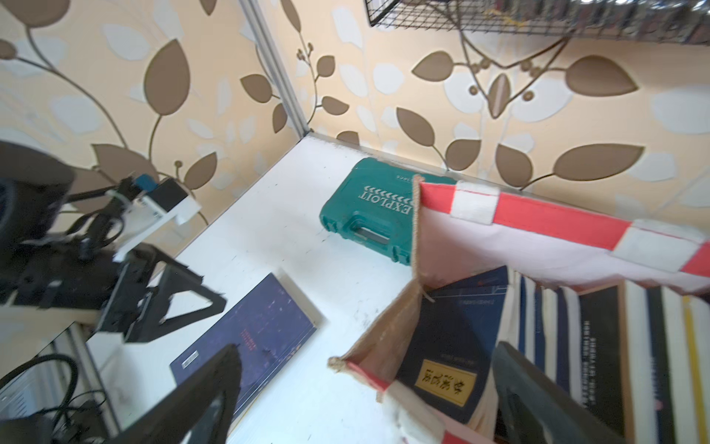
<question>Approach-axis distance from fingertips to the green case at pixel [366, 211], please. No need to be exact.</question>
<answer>Estimated 39 cm.</answer>
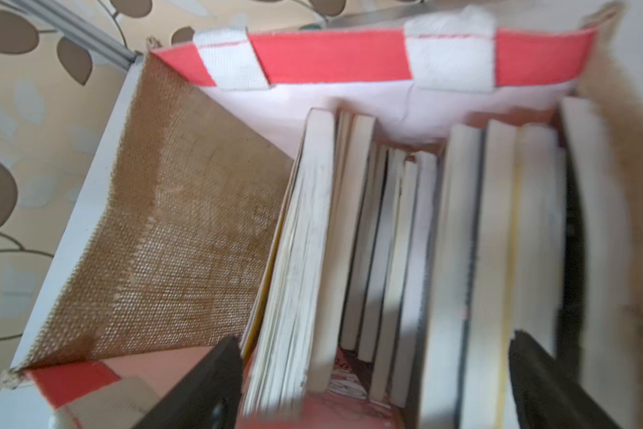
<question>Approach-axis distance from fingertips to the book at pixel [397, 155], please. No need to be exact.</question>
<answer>Estimated 15 cm.</answer>
